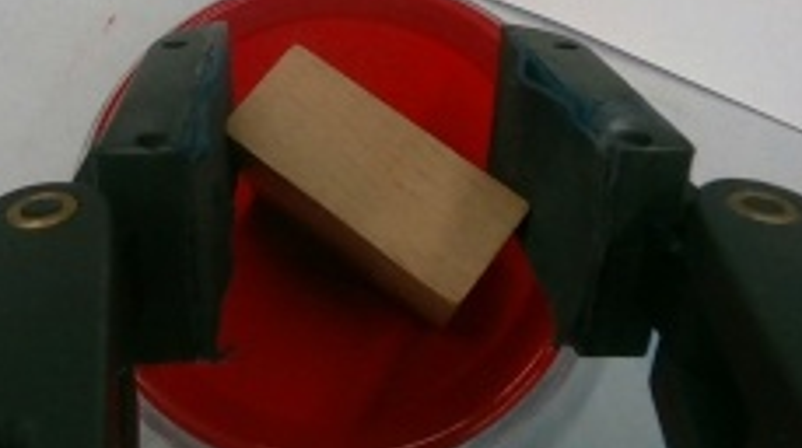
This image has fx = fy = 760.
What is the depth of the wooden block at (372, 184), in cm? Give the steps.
Real size ≈ 3.4 cm
Endpoints: (250, 95), (485, 266)
Apparent size = √((485 - 250)² + (266 - 95)²) = 291 px
Distance = focal length · real size / apparent size = 760 · 3.4 / 291 = 8.9 cm
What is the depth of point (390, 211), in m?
0.086
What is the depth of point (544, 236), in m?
0.088
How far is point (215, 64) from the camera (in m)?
0.092
